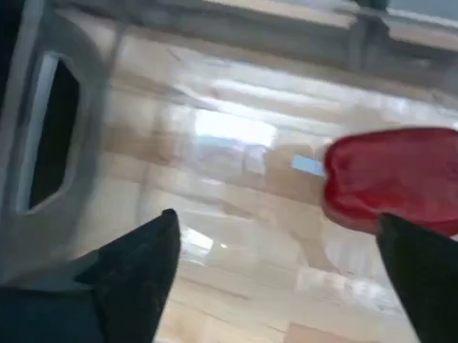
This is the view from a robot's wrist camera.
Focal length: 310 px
Q1. Where is the red fruit near x=405, y=181 left-right relative to the gripper fingers, and how far (metres)? No need to be exact.
A1. right by 0.07 m

Q2. Ignoring left-right and up-down, how far ahead of the fingers along the approach axis is the red fruit near x=405, y=181 (metres)? No need to be exact.
A2. around 0.06 m

